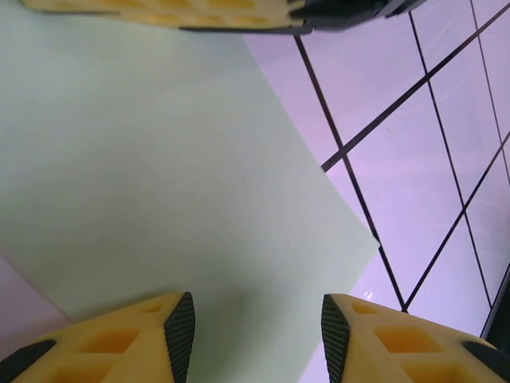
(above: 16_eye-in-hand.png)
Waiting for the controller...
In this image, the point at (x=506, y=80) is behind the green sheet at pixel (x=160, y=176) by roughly 7.5 in.
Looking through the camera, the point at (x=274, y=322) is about 4.8 in away.
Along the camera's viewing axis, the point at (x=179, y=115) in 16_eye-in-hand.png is 3.9 in out.
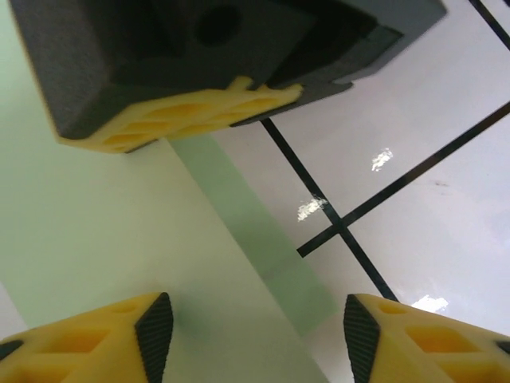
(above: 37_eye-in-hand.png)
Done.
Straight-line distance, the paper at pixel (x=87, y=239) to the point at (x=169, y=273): 1.4 in.
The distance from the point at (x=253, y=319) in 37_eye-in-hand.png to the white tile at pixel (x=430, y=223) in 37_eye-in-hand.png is 3.0 in.
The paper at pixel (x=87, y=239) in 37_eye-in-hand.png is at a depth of 4.8 in.
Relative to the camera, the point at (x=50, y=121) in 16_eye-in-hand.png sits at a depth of 3.1 in.
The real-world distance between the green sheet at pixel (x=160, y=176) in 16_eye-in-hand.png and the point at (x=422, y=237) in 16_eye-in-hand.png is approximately 6.5 in.
